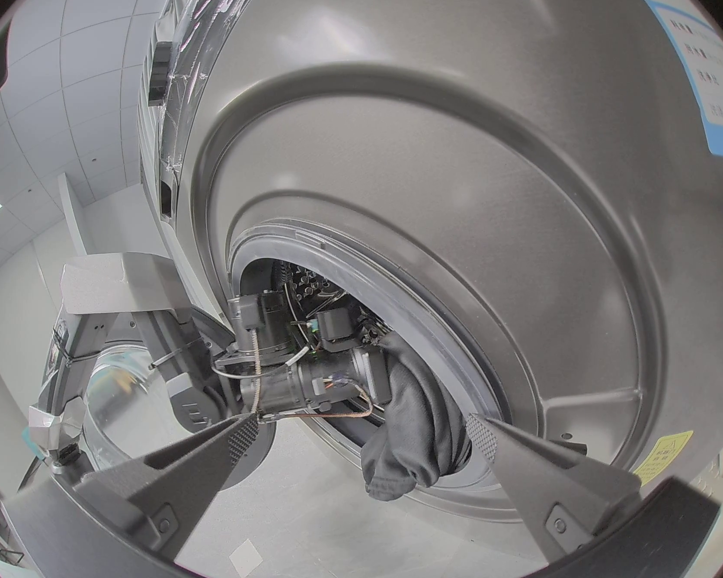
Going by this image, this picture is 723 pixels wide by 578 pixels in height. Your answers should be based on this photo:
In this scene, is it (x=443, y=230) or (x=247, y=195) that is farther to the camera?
(x=247, y=195)

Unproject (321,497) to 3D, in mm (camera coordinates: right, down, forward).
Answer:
(-112, 584, 472)

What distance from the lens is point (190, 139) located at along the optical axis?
0.127 m

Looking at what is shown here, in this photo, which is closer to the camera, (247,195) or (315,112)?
(315,112)

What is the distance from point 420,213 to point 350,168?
3.2 cm

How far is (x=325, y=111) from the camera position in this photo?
0.069 meters

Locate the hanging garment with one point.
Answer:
[412, 439]

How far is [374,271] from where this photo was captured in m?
0.097

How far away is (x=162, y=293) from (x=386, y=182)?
219 mm

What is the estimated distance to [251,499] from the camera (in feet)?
1.637

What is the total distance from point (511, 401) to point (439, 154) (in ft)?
0.342

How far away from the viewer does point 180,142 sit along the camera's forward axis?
0.460 ft

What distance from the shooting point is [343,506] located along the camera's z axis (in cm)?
43.3

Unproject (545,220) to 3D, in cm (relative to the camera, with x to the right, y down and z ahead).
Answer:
(4.8, -1.9, 4.8)

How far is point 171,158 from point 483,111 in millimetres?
268

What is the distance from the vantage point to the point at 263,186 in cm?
11.9

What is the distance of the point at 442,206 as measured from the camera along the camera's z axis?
0.066 m

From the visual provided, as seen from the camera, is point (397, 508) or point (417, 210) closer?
point (417, 210)
